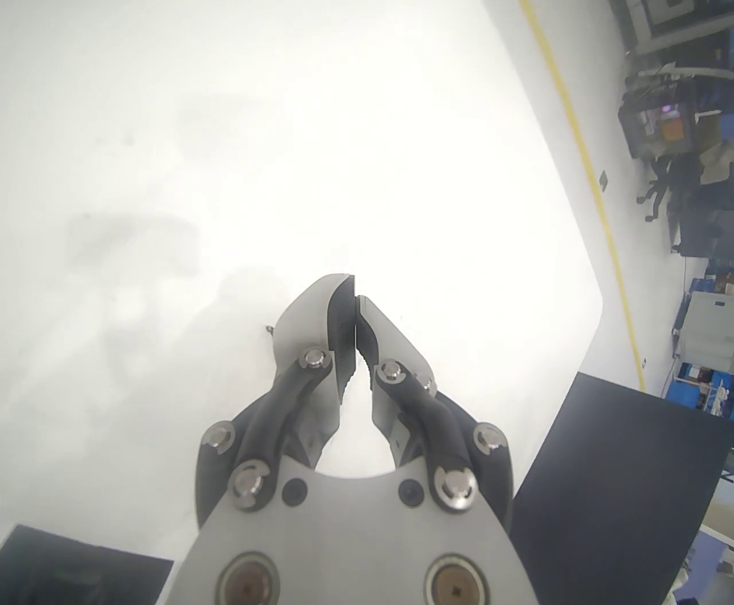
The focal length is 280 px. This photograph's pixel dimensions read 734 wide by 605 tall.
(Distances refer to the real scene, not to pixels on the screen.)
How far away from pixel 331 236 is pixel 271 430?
0.178m

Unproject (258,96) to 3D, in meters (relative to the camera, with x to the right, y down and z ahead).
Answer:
(-0.067, -0.142, 0.182)

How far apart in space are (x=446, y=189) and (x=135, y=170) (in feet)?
0.847

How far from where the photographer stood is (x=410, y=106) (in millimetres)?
241

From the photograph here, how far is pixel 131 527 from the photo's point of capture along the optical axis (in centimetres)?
18.1

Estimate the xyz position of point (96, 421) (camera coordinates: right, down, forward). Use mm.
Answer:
(-165, 75, 163)

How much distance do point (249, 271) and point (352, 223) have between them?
9.3 centimetres

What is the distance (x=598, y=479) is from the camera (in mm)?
575

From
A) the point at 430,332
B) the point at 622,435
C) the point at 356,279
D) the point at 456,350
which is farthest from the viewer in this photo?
the point at 622,435

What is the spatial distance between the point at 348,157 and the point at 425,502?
0.231 metres

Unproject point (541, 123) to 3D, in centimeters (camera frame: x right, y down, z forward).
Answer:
(100.2, -97.5, 141.3)

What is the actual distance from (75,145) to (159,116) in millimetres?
48

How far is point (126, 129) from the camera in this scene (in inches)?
5.88

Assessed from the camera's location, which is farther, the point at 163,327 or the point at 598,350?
the point at 598,350

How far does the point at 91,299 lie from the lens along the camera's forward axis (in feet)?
0.503

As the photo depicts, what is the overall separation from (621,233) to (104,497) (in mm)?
3298

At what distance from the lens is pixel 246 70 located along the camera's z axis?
0.175 metres

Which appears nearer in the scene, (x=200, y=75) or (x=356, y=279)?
(x=200, y=75)

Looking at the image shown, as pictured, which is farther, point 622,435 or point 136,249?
point 622,435

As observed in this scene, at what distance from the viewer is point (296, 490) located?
0.201 feet

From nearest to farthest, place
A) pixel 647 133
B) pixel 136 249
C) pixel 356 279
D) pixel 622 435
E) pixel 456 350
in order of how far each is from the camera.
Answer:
1. pixel 136 249
2. pixel 356 279
3. pixel 456 350
4. pixel 622 435
5. pixel 647 133

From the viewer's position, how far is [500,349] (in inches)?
14.82

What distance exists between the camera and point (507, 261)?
0.351m
